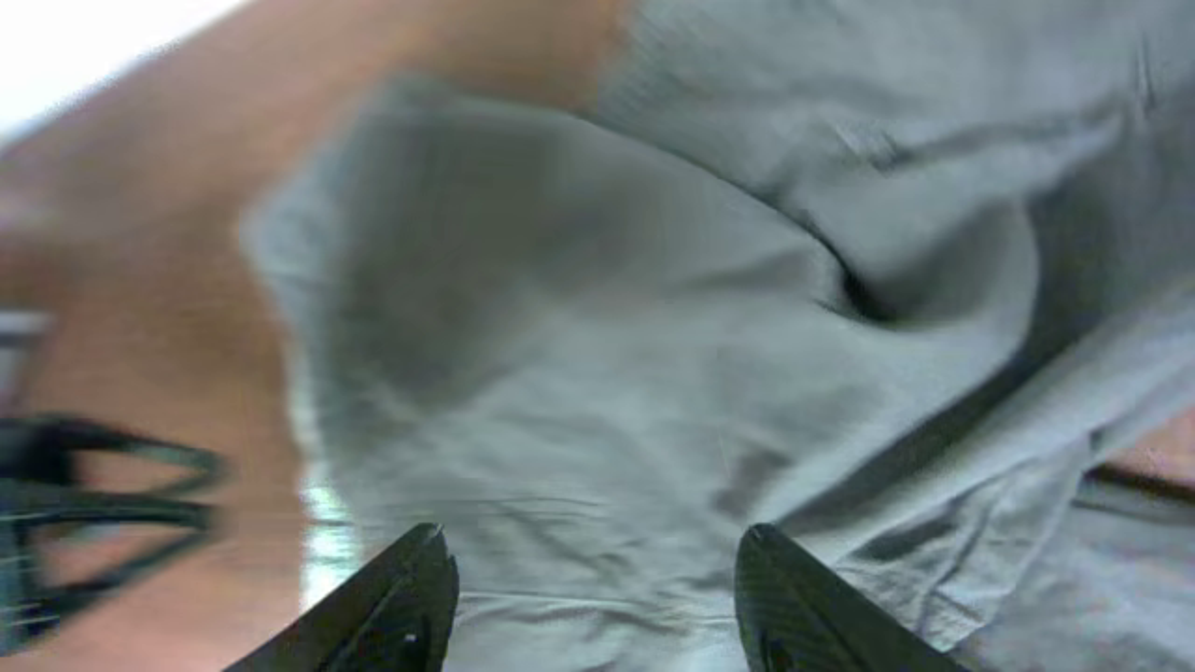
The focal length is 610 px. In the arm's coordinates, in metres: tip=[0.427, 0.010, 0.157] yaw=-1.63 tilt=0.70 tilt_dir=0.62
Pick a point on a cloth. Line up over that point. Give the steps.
Cloth: at (787, 295)
Going straight down, the gripper lands at: (787, 460)
Gap right in the image ≈ 0.001 m
Gap up in the image ≈ 0.066 m
Image right, in the arm's axes = (cos(yaw), sin(yaw)) = (cos(-1.63), sin(-1.63)) = (-0.059, -0.998)
Image up, in the arm's axes = (-sin(yaw), cos(yaw)) = (0.998, -0.059)
Move = gap right × image right + gap up × image up = 0.001 × (-0.059, -0.998) + 0.066 × (0.998, -0.059) = (0.066, -0.005) m
Target = tip + move = (0.427, 0.010) + (0.066, -0.005) = (0.493, 0.005) m
Length of the move = √(0.066² + (-0.005)²) = 0.066 m
Lined up before moving (within 0.02 m)? 0.066 ≥ 0.02, so no
